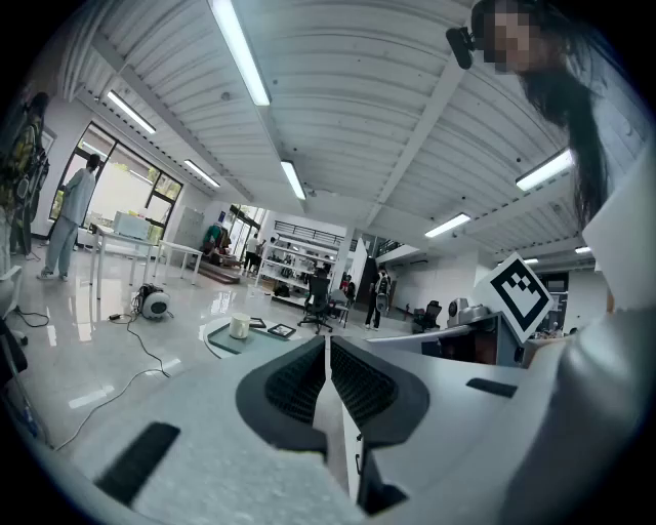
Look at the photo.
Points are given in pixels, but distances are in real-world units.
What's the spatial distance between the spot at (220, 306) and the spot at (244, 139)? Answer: Estimated: 297cm.
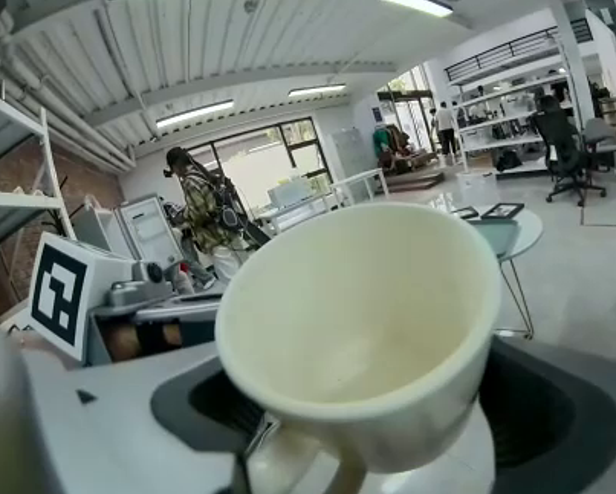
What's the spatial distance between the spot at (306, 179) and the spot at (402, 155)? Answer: Estimated: 392cm.
